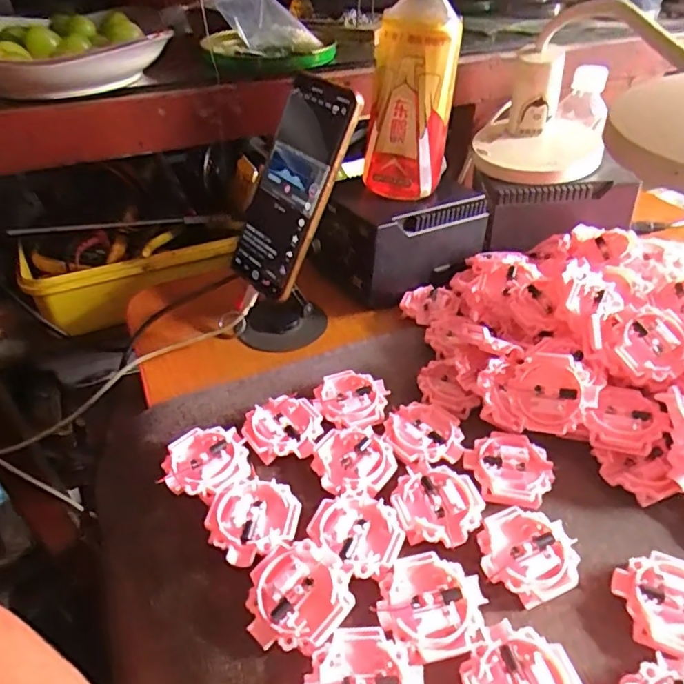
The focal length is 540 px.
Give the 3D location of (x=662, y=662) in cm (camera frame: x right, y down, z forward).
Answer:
(15.5, 15.5, 26.2)

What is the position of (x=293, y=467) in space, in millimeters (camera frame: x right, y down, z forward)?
(-32, 84, 361)

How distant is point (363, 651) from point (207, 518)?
115mm

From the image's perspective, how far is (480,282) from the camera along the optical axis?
472mm

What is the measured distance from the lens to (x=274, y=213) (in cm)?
42.8

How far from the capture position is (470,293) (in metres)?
0.478

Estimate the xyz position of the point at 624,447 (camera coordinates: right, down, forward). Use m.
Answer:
(0.184, 0.068, 0.352)

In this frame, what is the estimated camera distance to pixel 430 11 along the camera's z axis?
43.3 centimetres

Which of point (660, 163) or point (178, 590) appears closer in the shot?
point (660, 163)

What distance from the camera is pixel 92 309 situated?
56.8 centimetres

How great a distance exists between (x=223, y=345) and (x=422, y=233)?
0.204m

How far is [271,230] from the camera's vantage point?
0.433 metres

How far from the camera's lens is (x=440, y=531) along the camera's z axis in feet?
1.037

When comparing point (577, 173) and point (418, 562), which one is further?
point (577, 173)

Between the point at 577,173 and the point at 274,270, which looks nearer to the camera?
the point at 274,270

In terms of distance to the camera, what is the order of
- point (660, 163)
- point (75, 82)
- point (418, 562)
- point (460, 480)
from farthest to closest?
point (75, 82) → point (460, 480) → point (418, 562) → point (660, 163)

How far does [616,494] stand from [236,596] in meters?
0.245

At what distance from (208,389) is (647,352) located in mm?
318

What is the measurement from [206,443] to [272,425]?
46mm

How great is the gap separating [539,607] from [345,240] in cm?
32.7

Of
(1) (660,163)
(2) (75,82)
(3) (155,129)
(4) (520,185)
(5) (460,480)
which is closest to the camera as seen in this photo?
(1) (660,163)

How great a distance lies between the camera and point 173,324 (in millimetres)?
496

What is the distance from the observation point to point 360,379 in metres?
0.412
